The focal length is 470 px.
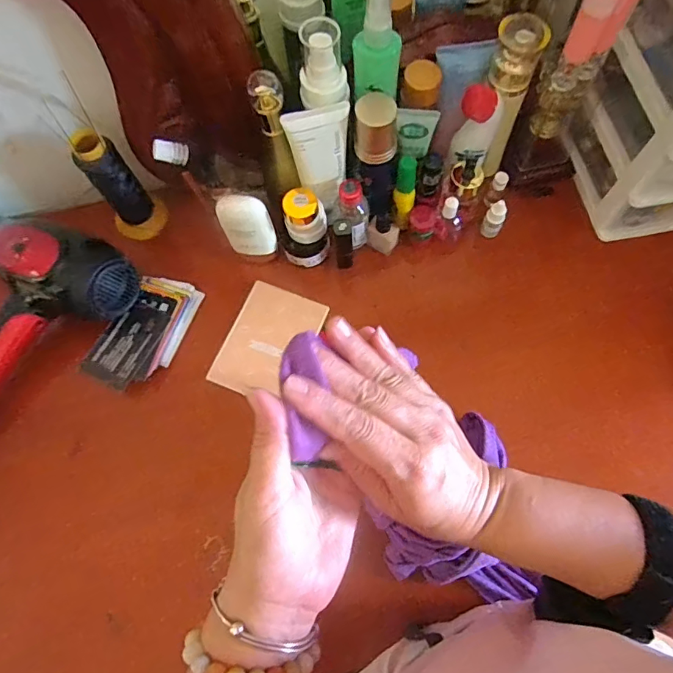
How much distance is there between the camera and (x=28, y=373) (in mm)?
485

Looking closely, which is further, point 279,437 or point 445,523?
point 445,523

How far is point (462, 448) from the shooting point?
27.6 cm

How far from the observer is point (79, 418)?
48.3cm

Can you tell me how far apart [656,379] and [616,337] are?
5.9 centimetres

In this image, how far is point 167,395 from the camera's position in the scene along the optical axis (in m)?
0.51

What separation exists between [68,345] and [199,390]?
0.13m

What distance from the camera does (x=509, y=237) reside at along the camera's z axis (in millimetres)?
548

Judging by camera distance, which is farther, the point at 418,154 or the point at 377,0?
the point at 418,154

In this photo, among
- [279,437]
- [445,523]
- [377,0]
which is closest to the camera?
[279,437]

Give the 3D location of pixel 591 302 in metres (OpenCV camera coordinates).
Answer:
(0.292, -0.037, 0.523)

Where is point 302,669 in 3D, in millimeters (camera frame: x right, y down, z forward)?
(-17, 177, 242)

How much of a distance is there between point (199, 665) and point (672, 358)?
515 mm

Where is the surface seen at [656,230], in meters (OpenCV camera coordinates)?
(0.361, -0.118, 0.517)

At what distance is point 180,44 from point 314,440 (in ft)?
1.10

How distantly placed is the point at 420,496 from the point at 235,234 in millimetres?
340

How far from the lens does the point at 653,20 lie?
1.356 ft

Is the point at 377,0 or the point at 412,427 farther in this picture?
the point at 377,0

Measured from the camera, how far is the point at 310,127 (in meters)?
0.43

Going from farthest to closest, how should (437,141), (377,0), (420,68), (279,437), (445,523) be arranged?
1. (437,141)
2. (420,68)
3. (377,0)
4. (445,523)
5. (279,437)

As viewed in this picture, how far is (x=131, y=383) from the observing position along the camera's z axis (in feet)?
1.61

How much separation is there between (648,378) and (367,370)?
393 millimetres

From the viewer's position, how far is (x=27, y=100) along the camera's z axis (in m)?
0.45
